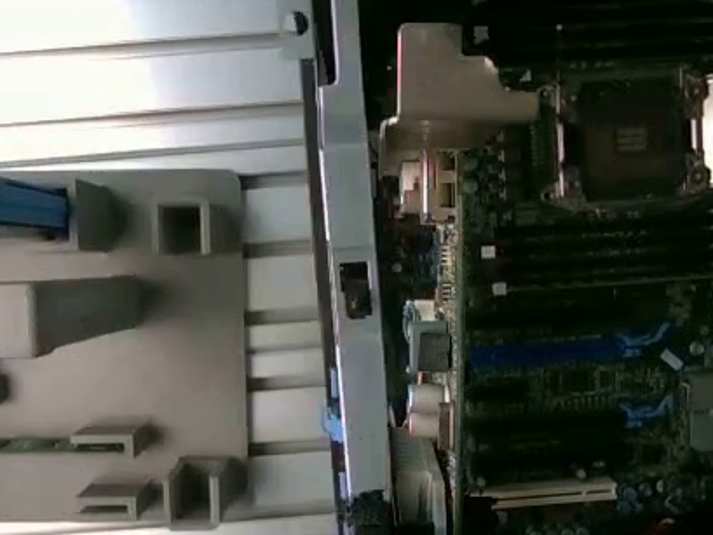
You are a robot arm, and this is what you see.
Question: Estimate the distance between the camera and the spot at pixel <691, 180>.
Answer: around 37.9 cm

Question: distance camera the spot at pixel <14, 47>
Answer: around 41.1 cm

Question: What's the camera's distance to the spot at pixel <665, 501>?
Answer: around 38.5 cm

